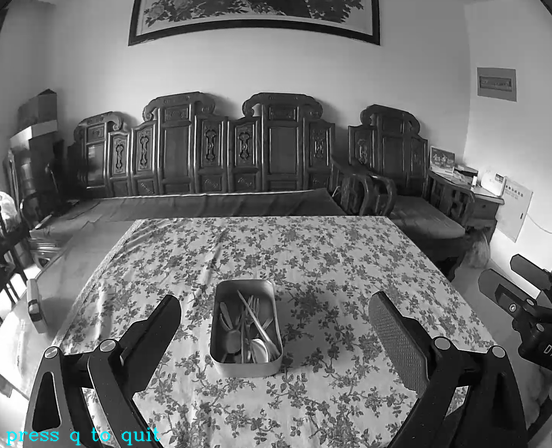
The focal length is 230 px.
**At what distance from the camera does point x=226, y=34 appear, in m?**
1.15 metres

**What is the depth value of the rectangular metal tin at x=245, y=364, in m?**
0.32 metres

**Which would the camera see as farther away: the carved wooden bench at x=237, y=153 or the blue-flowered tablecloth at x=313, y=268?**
The carved wooden bench

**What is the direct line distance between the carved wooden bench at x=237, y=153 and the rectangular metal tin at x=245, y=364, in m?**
1.32 metres

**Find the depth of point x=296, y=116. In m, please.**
1.40 metres

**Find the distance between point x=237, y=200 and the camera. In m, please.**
1.34 metres

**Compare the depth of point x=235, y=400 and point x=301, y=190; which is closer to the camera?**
Point x=235, y=400

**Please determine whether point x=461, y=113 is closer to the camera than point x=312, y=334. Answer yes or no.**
No

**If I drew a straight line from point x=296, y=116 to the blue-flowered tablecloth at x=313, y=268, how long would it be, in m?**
1.13 metres

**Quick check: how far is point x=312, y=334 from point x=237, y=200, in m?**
1.02 metres

